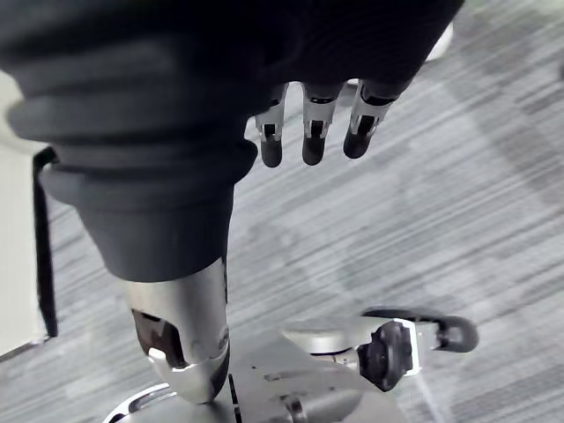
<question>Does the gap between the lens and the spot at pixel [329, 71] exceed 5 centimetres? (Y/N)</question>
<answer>Y.</answer>
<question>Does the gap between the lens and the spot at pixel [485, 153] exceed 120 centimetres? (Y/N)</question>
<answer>N.</answer>
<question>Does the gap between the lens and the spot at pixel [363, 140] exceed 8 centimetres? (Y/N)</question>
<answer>Y.</answer>
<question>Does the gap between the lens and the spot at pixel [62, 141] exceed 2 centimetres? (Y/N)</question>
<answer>Y.</answer>
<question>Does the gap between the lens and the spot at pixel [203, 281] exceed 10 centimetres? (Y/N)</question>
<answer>N.</answer>
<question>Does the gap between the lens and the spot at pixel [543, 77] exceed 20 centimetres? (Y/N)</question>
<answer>Y.</answer>
